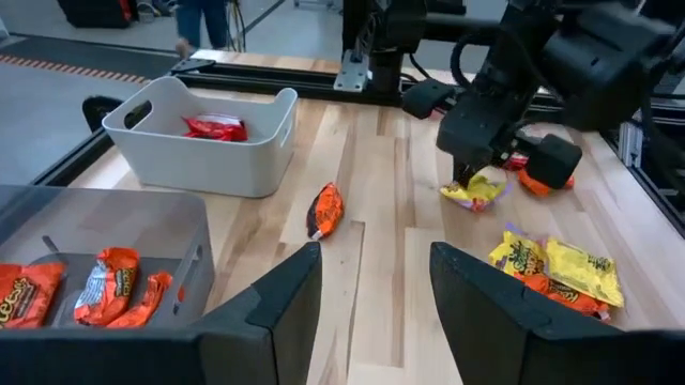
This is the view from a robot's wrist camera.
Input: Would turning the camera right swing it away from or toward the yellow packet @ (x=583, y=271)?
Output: toward
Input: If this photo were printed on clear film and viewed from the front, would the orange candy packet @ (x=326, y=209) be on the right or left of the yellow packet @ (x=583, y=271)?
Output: left
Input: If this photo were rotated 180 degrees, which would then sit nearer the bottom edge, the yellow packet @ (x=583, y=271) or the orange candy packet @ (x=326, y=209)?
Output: the orange candy packet
